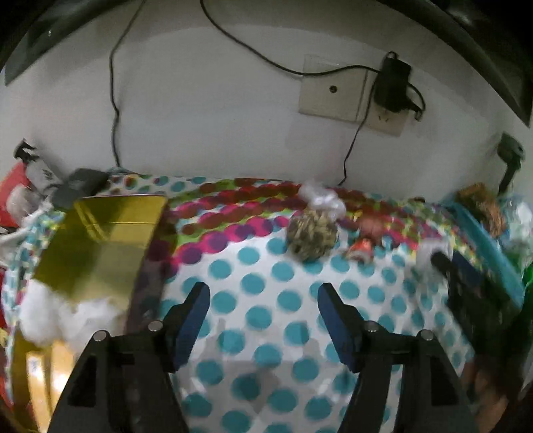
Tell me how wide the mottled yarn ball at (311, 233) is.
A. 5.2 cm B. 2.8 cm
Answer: A.
